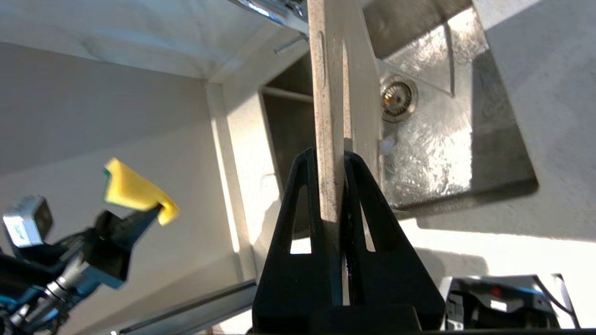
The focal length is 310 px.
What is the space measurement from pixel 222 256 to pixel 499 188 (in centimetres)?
65.2

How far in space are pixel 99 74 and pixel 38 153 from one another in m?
0.227

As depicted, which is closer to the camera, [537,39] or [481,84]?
[537,39]

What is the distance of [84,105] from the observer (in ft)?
2.235

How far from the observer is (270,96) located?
2.666ft

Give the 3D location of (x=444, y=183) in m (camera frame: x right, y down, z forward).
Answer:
(0.315, 0.036, 0.650)

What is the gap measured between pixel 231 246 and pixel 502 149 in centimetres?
67.2

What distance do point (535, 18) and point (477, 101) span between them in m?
0.234

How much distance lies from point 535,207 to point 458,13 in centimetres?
43.3

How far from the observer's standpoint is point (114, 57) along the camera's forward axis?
2.256 feet

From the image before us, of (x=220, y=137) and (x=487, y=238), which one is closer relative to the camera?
(x=487, y=238)

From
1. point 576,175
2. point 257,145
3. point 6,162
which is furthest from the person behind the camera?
point 257,145

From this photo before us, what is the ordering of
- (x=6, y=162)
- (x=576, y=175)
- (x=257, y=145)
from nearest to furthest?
(x=576, y=175) < (x=6, y=162) < (x=257, y=145)

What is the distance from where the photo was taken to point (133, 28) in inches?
23.94

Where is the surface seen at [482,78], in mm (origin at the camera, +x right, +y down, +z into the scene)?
(368, -178, 600)

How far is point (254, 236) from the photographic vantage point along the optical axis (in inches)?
32.35

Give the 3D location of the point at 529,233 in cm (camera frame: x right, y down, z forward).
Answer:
(30.9, 8.8, 39.8)

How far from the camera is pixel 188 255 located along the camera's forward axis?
74.8cm

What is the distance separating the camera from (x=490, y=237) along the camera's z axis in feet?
1.415

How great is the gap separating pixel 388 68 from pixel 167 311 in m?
0.780

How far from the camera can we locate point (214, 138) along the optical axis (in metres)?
0.876

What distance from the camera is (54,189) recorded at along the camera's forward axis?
61.1cm

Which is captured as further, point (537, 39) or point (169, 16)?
point (169, 16)
